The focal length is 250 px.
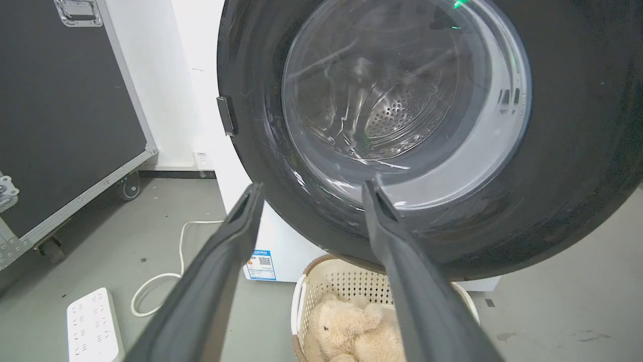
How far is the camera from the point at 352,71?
400mm

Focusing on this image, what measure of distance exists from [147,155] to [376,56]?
109.8cm

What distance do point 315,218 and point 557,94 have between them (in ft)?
1.31

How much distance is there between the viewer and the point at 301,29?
0.35 meters

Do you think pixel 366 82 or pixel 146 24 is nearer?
pixel 366 82

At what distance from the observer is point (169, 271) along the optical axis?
71.4cm

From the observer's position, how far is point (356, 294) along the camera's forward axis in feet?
1.85

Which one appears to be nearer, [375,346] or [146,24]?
[375,346]

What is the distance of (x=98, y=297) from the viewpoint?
620 mm

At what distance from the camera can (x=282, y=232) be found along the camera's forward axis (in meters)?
0.53

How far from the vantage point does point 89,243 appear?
0.84m

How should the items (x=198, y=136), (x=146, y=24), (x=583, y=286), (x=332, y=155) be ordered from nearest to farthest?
(x=332, y=155), (x=583, y=286), (x=146, y=24), (x=198, y=136)

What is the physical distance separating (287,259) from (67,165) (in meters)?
0.78

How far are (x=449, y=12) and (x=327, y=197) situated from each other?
1.088 feet

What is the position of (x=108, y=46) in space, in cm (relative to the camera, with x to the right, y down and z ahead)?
(-76.1, -47.0, 85.3)

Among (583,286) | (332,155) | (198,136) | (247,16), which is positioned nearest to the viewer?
(247,16)

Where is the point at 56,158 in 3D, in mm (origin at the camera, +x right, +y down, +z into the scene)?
(-801, -54, 715)

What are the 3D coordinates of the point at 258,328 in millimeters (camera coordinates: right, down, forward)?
(-138, 350, 557)

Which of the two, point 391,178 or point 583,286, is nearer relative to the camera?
point 391,178

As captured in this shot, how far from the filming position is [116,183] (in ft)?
3.28

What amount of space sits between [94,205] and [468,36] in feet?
4.69

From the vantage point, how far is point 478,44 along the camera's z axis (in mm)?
342

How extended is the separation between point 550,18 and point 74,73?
3.836 feet
